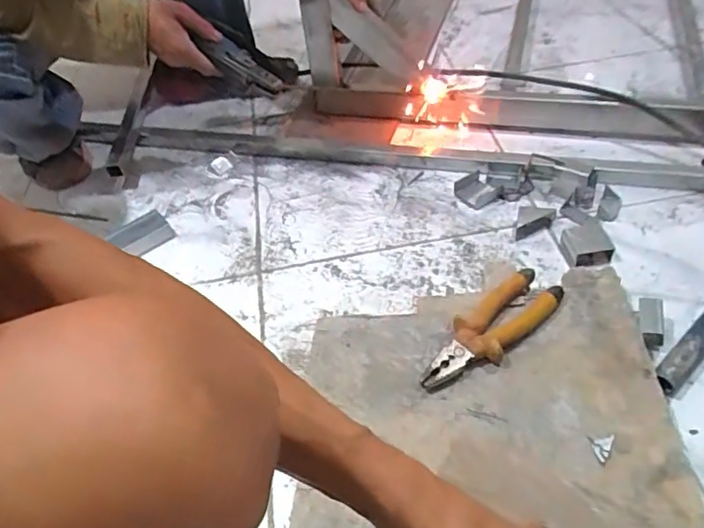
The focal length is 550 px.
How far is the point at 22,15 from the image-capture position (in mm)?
695

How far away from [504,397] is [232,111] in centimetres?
71.4

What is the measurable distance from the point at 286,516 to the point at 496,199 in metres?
0.510

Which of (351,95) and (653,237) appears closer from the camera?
(653,237)

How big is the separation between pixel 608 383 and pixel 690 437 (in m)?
0.087

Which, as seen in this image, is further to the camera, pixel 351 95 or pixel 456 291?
pixel 351 95

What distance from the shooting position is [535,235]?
733 mm

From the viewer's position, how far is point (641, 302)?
2.015 feet

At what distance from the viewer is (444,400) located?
581 millimetres

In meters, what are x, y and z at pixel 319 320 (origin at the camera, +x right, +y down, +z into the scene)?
(-0.040, 0.068, 0.668)

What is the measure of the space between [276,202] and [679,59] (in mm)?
793

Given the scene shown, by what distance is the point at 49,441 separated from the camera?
16.6cm

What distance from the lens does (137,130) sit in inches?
37.87

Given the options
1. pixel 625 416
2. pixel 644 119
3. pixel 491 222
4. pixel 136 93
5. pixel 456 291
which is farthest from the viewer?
pixel 136 93

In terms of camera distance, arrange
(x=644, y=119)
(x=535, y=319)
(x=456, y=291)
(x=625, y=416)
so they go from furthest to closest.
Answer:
1. (x=644, y=119)
2. (x=456, y=291)
3. (x=535, y=319)
4. (x=625, y=416)

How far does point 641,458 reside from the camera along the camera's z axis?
51.2cm

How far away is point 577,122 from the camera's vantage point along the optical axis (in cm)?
87.2

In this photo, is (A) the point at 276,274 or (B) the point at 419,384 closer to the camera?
(B) the point at 419,384

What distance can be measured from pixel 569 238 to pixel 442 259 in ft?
0.539

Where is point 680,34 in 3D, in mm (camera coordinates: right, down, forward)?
(660, -461, 1102)

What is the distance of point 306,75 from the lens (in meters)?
0.965

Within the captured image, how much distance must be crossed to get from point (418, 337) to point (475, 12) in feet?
3.224

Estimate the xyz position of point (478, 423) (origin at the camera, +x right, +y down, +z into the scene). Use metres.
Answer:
(0.129, 0.163, 0.562)
